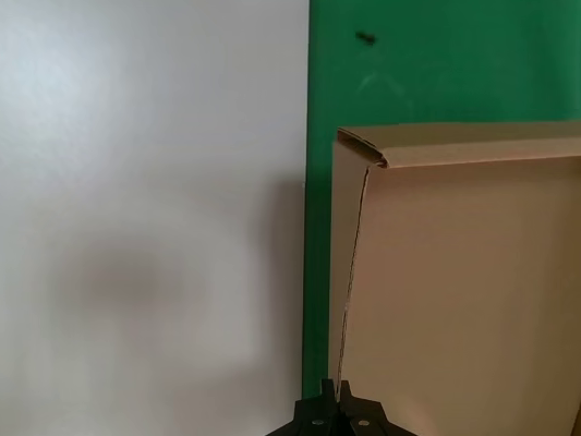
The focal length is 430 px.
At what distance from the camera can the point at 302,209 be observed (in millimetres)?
280

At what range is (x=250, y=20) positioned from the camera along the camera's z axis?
0.251 meters

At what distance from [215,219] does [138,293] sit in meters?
0.061

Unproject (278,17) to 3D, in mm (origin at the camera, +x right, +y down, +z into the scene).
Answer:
(-7, -118, 258)

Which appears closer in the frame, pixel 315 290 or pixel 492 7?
pixel 315 290

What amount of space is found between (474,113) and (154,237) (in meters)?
0.250

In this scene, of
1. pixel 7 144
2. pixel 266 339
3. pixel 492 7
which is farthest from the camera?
pixel 492 7

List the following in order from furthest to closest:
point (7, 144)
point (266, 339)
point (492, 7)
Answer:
1. point (492, 7)
2. point (266, 339)
3. point (7, 144)

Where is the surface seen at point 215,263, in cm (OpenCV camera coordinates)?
(-4.6, 2.8, 26.1)

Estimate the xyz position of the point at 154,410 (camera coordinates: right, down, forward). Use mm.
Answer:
(-83, 118, 257)

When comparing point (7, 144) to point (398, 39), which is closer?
point (7, 144)

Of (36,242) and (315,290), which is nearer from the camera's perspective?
(36,242)

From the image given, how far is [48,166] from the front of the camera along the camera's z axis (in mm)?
224

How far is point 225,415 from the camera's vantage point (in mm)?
274

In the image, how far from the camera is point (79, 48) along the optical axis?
0.733 ft

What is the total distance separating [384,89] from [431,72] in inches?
1.70

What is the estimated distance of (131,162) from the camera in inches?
9.39

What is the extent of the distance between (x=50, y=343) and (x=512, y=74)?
373 mm

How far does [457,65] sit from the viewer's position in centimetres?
31.3

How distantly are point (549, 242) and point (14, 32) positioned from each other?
303 millimetres

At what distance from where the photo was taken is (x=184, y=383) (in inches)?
10.32

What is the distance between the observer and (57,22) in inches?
8.61

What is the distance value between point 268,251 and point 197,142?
0.079 metres
